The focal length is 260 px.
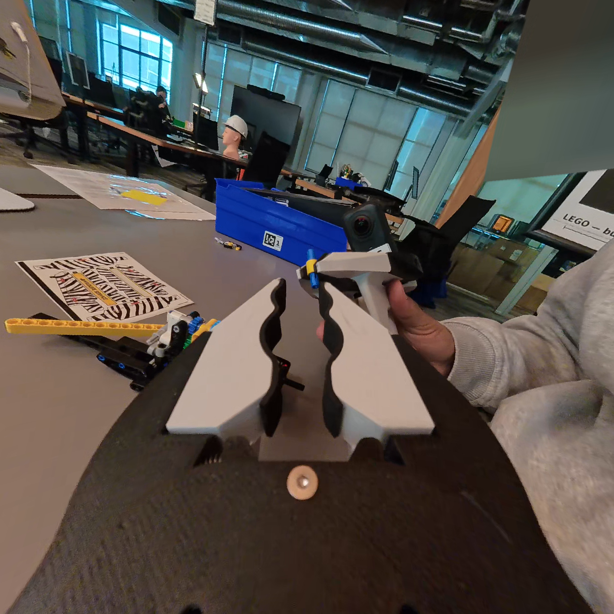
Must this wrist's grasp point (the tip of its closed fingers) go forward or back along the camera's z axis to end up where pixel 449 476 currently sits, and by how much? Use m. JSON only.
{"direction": "back", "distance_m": 0.098}

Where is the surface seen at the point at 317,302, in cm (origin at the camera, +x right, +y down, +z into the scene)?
(1.7, -0.8, 41.3)

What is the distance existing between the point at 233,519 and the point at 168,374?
1.84 inches

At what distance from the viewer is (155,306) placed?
0.912ft

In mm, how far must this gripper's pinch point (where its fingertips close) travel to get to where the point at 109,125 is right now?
2761

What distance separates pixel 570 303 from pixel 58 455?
0.428m

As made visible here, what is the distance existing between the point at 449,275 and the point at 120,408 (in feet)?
15.041

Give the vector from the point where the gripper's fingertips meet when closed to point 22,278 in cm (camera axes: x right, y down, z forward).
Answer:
(-27.6, -1.3, 9.7)

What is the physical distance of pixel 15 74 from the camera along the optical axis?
0.311 metres

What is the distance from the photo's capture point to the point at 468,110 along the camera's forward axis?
4588mm

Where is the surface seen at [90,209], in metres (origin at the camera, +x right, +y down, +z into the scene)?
(-0.371, -0.166, 0.441)

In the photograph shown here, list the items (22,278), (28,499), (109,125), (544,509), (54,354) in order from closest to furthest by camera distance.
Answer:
(28,499) < (544,509) < (54,354) < (22,278) < (109,125)

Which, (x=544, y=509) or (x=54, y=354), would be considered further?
(x=54, y=354)

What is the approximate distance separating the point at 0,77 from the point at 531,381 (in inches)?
26.79

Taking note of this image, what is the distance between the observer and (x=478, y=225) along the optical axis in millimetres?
4544

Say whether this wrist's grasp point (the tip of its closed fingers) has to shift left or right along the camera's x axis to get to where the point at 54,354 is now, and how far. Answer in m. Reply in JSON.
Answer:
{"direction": "left", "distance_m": 0.190}

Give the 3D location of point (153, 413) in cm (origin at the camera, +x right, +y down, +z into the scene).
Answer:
(-4.0, 2.8, 6.7)

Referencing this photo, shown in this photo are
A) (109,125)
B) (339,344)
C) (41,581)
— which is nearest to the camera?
(41,581)

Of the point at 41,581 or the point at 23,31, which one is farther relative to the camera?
the point at 23,31

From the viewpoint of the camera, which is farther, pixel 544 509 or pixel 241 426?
pixel 544 509

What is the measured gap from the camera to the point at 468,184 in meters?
2.365

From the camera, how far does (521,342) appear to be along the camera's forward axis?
294 mm

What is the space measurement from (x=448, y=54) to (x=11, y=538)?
5.835m

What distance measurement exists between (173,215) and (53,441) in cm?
50.8

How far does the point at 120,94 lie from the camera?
4.361 m

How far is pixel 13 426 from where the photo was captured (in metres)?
0.148

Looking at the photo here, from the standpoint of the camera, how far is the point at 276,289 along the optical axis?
0.122 metres
